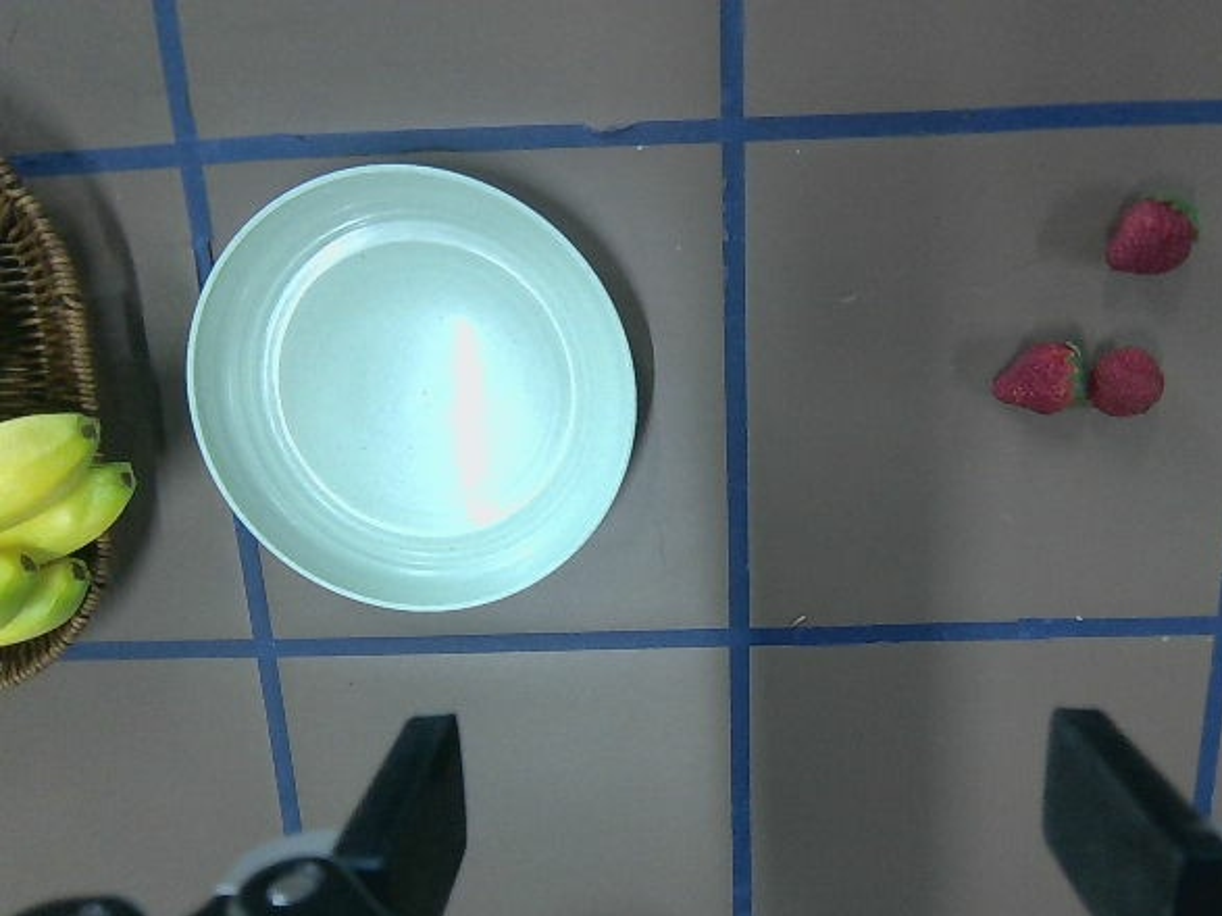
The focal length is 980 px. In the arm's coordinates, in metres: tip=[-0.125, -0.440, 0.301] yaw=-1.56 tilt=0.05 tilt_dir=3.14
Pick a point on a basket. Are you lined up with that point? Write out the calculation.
Basket: at (48, 375)
Spot straight below the gripper: (721, 412)
Gap right in the picture ≈ -0.308 m
Gap up in the picture ≈ 0.023 m
Picture right, in the arm's axes = (cos(yaw), sin(yaw)) = (cos(-1.56), sin(-1.56)) = (0.011, -1.000)
Picture up, in the arm's axes = (-sin(yaw), cos(yaw)) = (1.000, 0.011)
Move = gap right · picture right + gap up · picture up = -0.308 · (0.011, -1.000) + 0.023 · (1.000, 0.011) = (0.020, 0.308) m
Target = tip + move = (-0.125, -0.440) + (0.020, 0.308) = (-0.105, -0.132) m
Distance to move = √(0.020² + 0.308²) = 0.309 m
Lined up (within 0.02 m)? 0.309 ≥ 0.02, so no
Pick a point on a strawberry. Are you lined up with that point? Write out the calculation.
Strawberry: at (1154, 238)
Spot straight below the gripper: (721, 412)
Gap right in the picture ≈ 0.179 m
Gap up in the picture ≈ 0.076 m
Picture right, in the arm's axes = (cos(yaw), sin(yaw)) = (cos(-1.56), sin(-1.56)) = (0.011, -1.000)
Picture up, in the arm's axes = (-sin(yaw), cos(yaw)) = (1.000, 0.011)
Move = gap right · picture right + gap up · picture up = 0.179 · (0.011, -1.000) + 0.076 · (1.000, 0.011) = (0.078, -0.178) m
Target = tip + move = (-0.125, -0.440) + (0.078, -0.178) = (-0.047, -0.618) m
Distance to move = √(0.078² + (-0.178)²) = 0.194 m
Lined up (within 0.02 m)? 0.194 ≥ 0.02, so no
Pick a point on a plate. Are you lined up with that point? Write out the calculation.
Plate: at (409, 369)
Spot straight below the gripper: (721, 412)
Gap right in the picture ≈ -0.144 m
Gap up in the picture ≈ 0.023 m
Picture right, in the arm's axes = (cos(yaw), sin(yaw)) = (cos(-1.56), sin(-1.56)) = (0.011, -1.000)
Picture up, in the arm's axes = (-sin(yaw), cos(yaw)) = (1.000, 0.011)
Move = gap right · picture right + gap up · picture up = -0.144 · (0.011, -1.000) + 0.023 · (1.000, 0.011) = (0.021, 0.144) m
Target = tip + move = (-0.125, -0.440) + (0.021, 0.144) = (-0.104, -0.296) m
Distance to move = √(0.021² + 0.144²) = 0.146 m
Lined up (within 0.02 m)? 0.146 ≥ 0.02, so no
